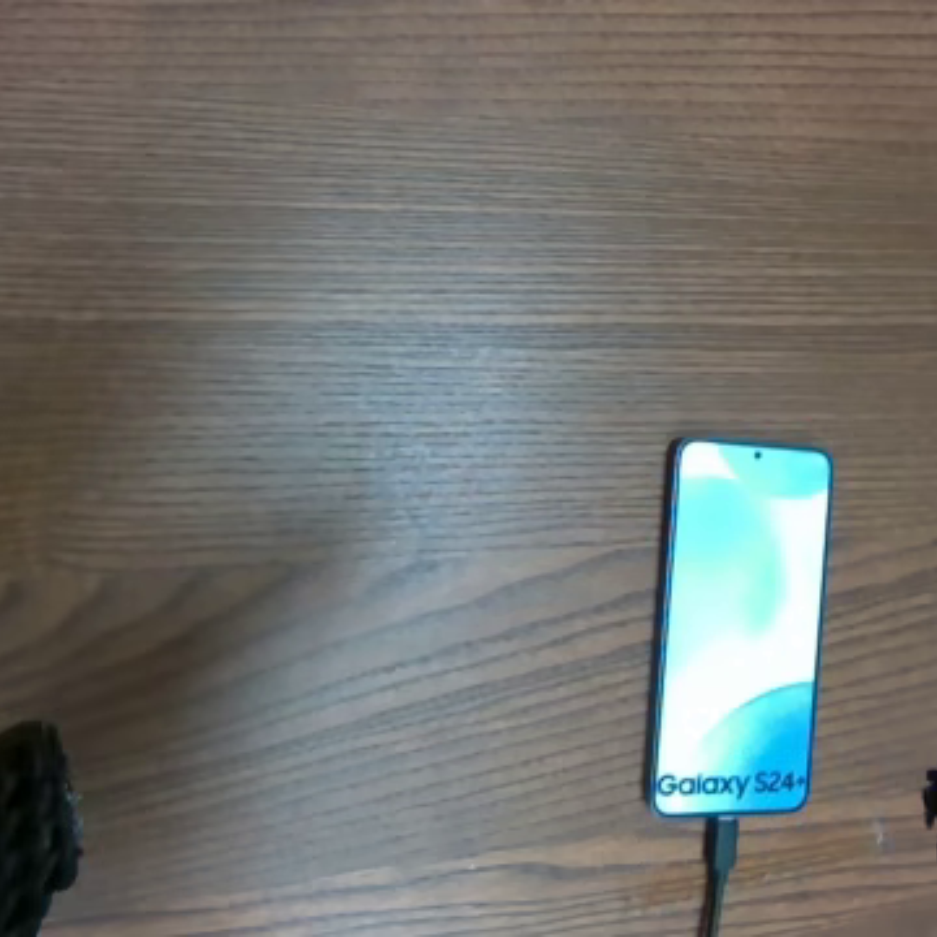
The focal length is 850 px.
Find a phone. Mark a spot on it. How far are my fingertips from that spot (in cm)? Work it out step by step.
Where the fingertips would meet: pixel (472, 769), depth ≈ 9.5 cm
Phone: pixel (748, 521), depth ≈ 35.5 cm
Ahead = object depth − fingertip depth = 35.5 − 9.5 = 26.0 cm
Right of the fingertips ≈ 11.3 cm
Down from the fingertips ≈ -1.2 cm
Total distance = √(ahead² + right² + down²) = √(26.0² + 11.3² + (-1.2)²) = 28.4 cm
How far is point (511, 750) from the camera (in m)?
0.338
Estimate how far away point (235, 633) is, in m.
0.309
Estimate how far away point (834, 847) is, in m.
0.380
